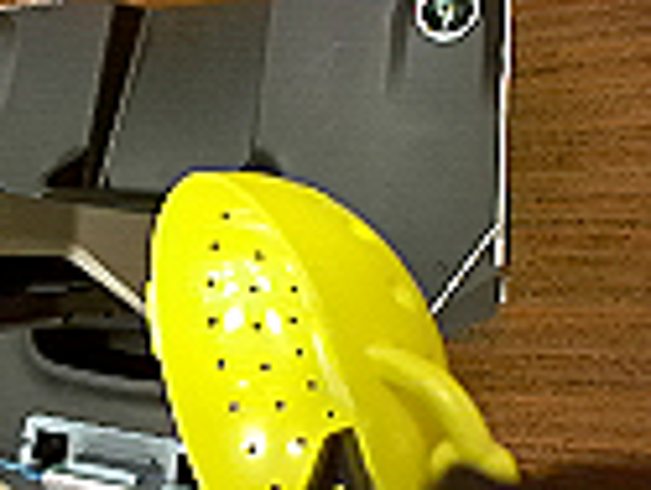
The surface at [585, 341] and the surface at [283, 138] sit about 49.8cm from each other.
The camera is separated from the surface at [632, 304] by 63.1cm.
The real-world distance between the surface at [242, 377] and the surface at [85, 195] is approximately 37.9cm.
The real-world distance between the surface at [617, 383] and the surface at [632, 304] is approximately 10.8cm.
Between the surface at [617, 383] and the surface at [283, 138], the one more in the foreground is the surface at [283, 138].
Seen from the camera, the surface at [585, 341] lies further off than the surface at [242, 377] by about 43.9cm.
